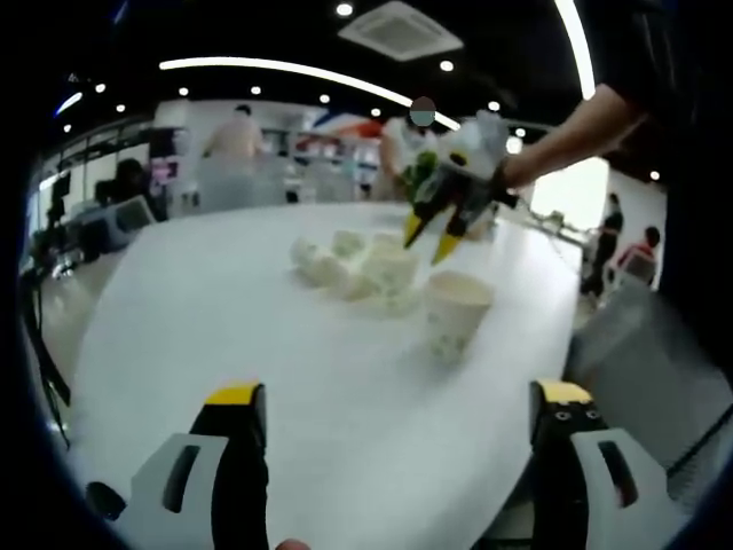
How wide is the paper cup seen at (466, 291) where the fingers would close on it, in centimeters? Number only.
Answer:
6.1
